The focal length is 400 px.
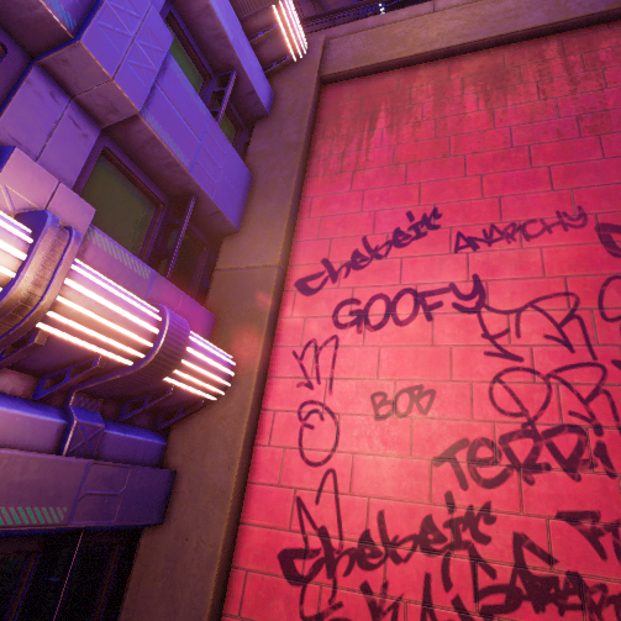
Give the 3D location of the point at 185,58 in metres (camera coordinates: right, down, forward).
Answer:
(-2.16, -4.44, 7.25)

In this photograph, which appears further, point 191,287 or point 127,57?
point 191,287

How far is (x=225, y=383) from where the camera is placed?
581cm

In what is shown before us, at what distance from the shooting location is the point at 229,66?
7608 mm

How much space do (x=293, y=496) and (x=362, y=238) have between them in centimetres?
408

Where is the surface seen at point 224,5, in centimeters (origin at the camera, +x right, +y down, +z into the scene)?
(-147, -532, 712)

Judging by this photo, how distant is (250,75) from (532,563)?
351 inches

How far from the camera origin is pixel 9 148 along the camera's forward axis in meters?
3.78

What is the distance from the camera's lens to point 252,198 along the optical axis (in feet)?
24.9

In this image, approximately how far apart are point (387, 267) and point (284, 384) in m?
2.42

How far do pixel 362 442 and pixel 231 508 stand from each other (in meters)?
1.88

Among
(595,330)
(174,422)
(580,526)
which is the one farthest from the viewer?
(174,422)

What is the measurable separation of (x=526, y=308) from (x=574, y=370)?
997 millimetres

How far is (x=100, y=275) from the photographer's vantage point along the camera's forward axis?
410 centimetres

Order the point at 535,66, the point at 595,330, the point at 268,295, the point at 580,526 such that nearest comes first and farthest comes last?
1. the point at 580,526
2. the point at 595,330
3. the point at 268,295
4. the point at 535,66

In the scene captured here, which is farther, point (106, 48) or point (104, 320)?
point (106, 48)

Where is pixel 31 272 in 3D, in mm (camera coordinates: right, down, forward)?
(-2204, -303, 3351)

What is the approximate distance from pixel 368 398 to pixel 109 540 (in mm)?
3791

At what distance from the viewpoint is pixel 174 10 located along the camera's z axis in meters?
6.76

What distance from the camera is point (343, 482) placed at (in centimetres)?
504

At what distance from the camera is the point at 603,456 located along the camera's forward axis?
13.5 ft

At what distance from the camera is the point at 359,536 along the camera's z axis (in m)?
4.70

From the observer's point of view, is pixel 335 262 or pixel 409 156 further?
pixel 409 156
